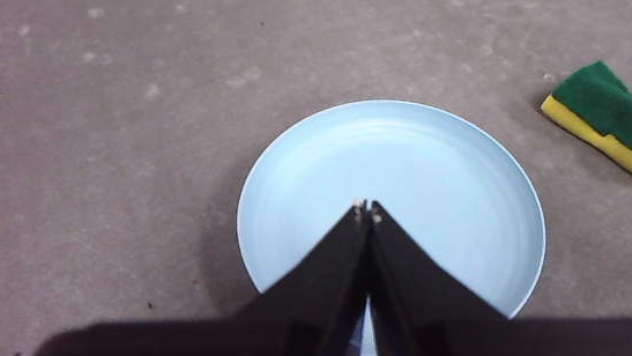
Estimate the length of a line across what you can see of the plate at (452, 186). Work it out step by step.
Real span: about 20.3 cm
Edges: (244, 187), (542, 217)
Apparent span = sqrt((542 - 244)^2 + (217 - 187)^2) = 300 px
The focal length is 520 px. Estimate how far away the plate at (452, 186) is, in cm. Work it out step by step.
Depth = focal length * real span / apparent span = 520 * 20.3 / 300 = 35.2 cm
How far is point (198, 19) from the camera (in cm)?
53.1
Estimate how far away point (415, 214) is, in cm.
37.0
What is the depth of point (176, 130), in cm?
42.3
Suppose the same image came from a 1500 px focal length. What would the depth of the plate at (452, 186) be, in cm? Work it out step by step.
Depth = focal length * real span / apparent span = 1500 * 20.3 / 300 = 101.5 cm
